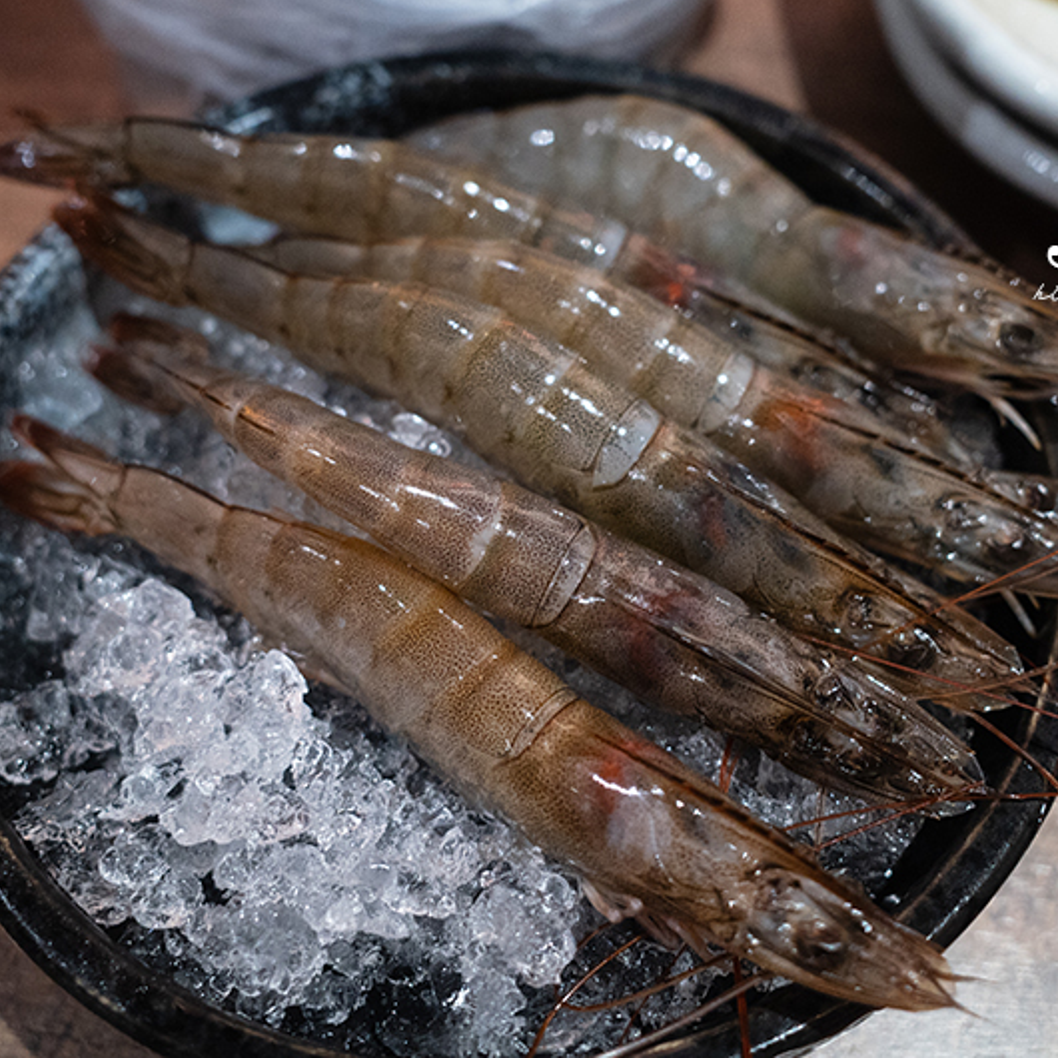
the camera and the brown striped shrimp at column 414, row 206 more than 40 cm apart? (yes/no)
No
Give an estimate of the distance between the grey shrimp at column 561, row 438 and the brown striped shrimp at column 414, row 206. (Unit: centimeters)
5.2 cm
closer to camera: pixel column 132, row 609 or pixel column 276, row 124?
Pixel column 132, row 609
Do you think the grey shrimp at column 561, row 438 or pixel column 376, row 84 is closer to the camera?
The grey shrimp at column 561, row 438
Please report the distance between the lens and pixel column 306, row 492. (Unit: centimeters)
18.8 cm
